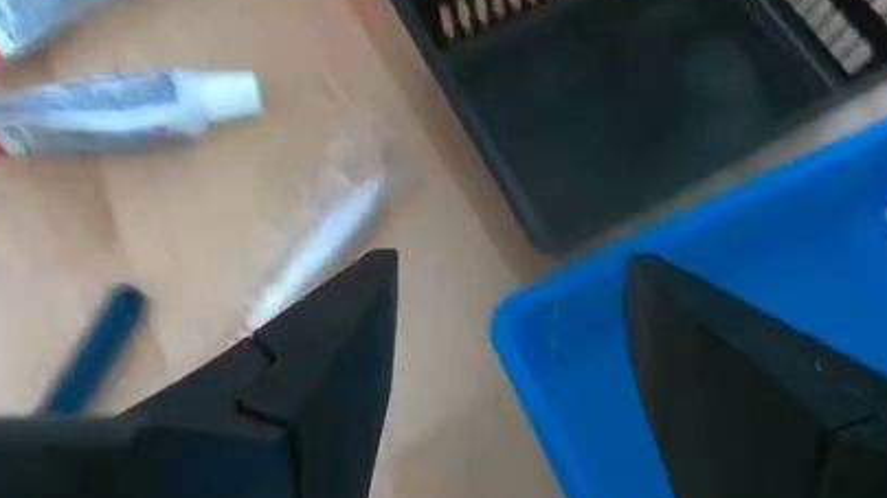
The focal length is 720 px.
- How far does the arm still need to advance before the fingertips are even with the white tube @ column 135, row 110?
- around 13.3 centimetres
- How much left-right adjustment before the fingers are lined up with the black bin @ column 655, row 9?
- 6.4 centimetres right
- How much farther forward along the gripper's pointing direction is the black bin @ column 655, row 9 than the fingertips?
- around 17.9 centimetres
- lateral delta fingertips to the white tube @ column 135, row 110
- 11.9 centimetres left
- Where does the black bin @ column 655, row 9 lie vertically with respect to the gripper's line of approach, according to the wrist camera?
- 1.2 centimetres up
